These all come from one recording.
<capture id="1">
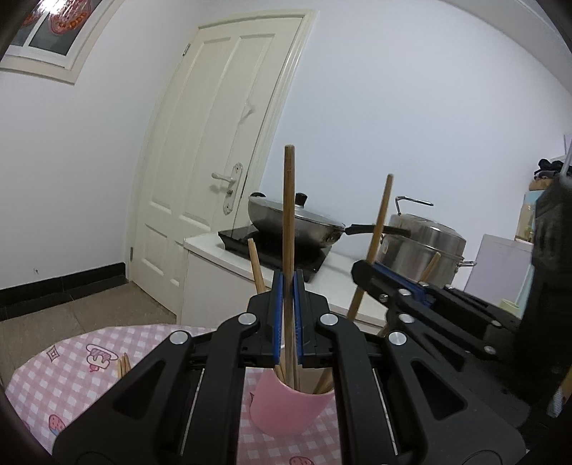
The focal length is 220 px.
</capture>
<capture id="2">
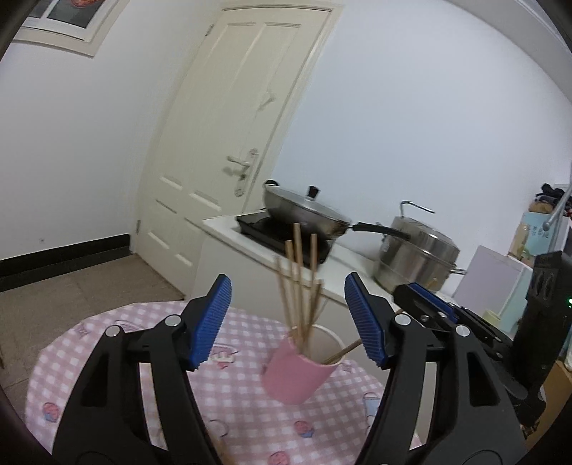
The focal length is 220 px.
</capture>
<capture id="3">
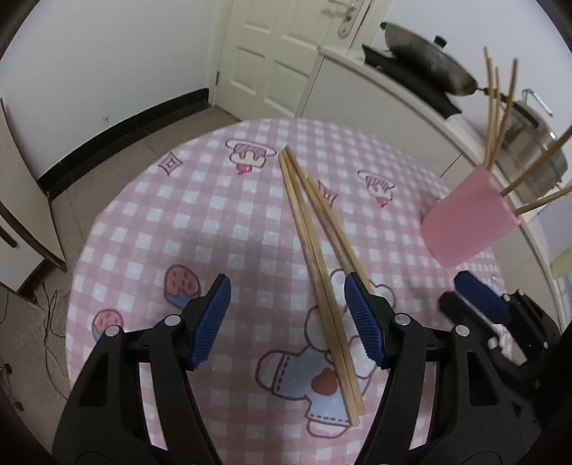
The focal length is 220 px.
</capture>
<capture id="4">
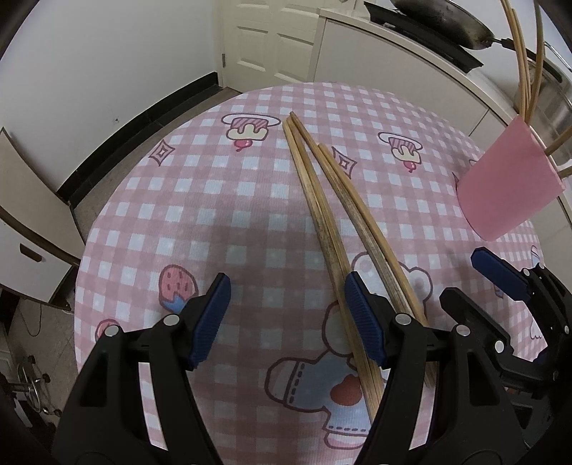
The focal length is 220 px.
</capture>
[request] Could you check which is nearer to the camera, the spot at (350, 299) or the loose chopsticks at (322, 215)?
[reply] the spot at (350, 299)
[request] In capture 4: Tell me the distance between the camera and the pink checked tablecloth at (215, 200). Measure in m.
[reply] 0.146 meters
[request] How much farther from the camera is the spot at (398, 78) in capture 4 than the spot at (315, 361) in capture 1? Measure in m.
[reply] 0.269 meters
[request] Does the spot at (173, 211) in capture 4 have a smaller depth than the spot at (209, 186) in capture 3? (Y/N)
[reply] Y
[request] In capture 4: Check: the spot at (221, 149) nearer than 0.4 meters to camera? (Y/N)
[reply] Y
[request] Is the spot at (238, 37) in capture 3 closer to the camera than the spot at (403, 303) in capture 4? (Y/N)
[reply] N
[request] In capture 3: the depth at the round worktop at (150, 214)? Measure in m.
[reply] 0.152 meters
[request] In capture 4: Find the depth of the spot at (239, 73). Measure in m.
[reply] 1.207 meters
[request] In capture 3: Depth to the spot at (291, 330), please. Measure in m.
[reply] 0.137 meters
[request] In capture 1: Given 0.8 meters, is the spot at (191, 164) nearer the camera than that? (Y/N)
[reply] N
